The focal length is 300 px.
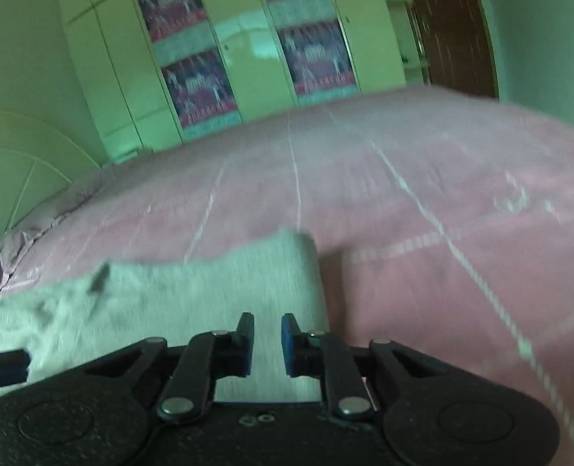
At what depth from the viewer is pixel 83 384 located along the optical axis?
0.053 m

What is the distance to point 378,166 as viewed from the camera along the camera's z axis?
1.547 feet

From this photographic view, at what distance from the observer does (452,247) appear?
0.854ft

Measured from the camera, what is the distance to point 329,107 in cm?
106.1

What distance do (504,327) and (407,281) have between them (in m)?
0.093

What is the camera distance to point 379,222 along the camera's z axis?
0.337m

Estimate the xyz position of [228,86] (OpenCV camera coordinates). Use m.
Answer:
(-0.351, -0.910, 1.688)

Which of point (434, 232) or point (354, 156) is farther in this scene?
point (354, 156)

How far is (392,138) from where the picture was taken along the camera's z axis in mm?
580

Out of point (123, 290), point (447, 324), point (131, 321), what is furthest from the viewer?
point (123, 290)

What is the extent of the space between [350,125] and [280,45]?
1.210m

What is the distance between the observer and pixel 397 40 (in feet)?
5.048

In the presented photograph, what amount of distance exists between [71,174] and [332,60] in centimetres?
168.7

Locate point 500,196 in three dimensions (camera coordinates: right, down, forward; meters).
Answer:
(0.271, -0.051, 0.312)

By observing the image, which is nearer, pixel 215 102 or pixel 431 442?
pixel 431 442

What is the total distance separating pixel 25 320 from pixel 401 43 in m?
2.401

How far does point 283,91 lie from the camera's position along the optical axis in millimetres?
1718
